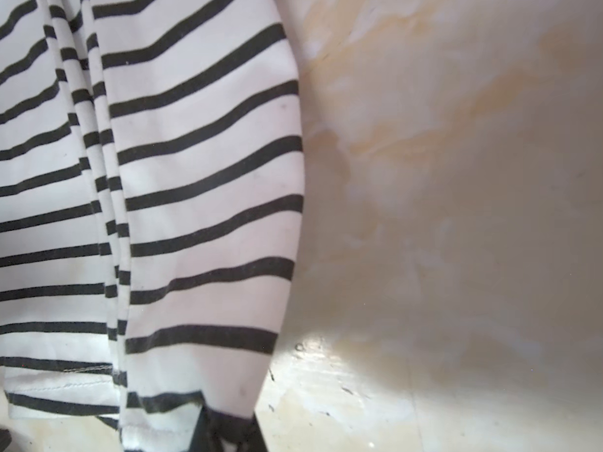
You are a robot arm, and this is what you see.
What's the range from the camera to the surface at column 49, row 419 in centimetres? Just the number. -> 17.6
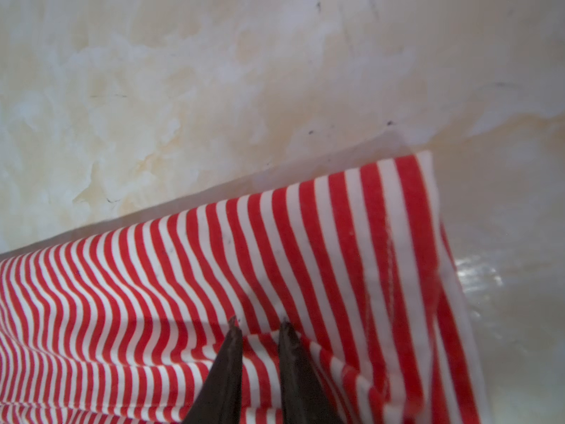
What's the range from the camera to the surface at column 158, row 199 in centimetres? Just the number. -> 10.3
